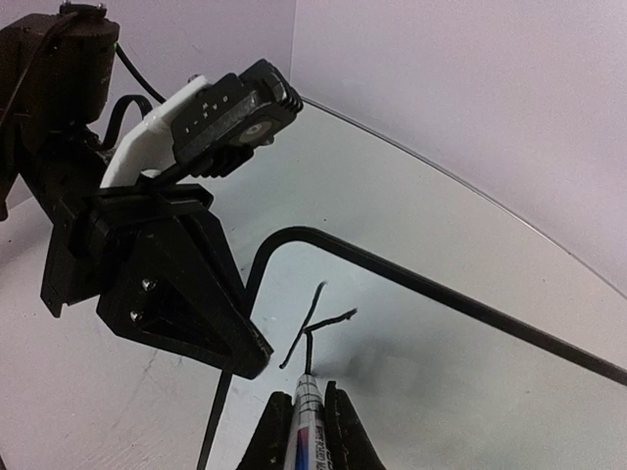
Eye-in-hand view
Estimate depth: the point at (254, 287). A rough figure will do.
0.14 meters
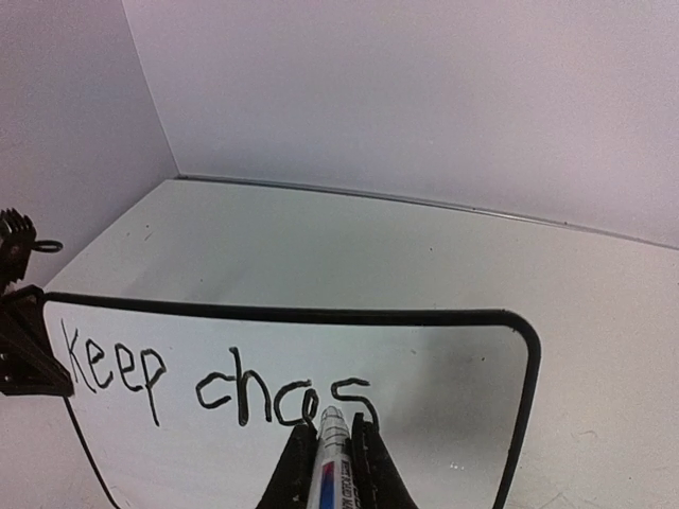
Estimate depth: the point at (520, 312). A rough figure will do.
0.37 meters
